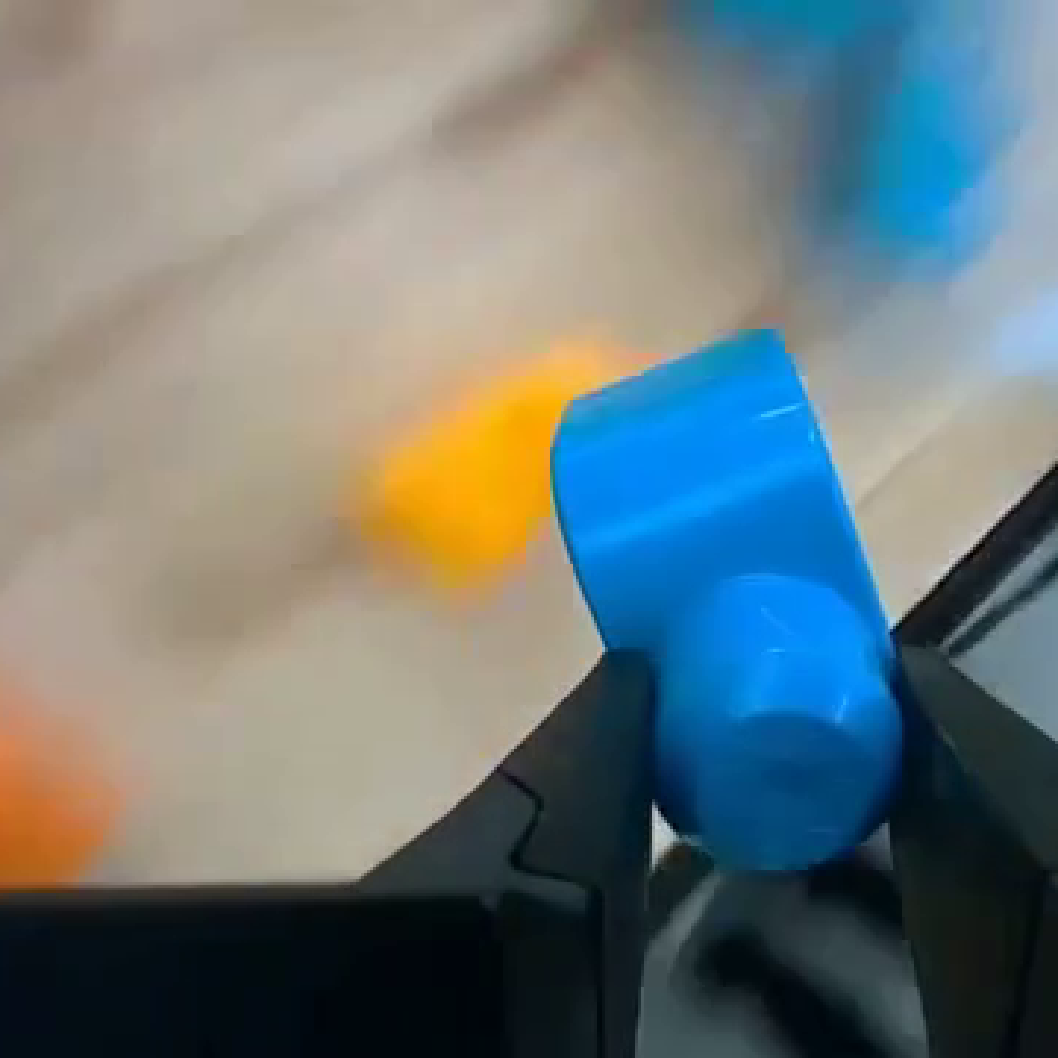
Q: Determine whether the blue block at [703, 512] is wider than 4 cm. Return JSON.
A: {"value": false}
Q: Determine the length of the blue block at [703, 512]. Measure in cm. Return JSON.
A: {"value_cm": 5.9}
Q: Tell me how far it is between the blue block at [703, 512] and the orange block at [448, 504]. Measure in cm. Return JSON.
A: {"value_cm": 15.9}
Q: Is the blue block at [703, 512] or is the orange block at [448, 504] the farther one from the camera? Return JSON.
A: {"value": "orange block"}
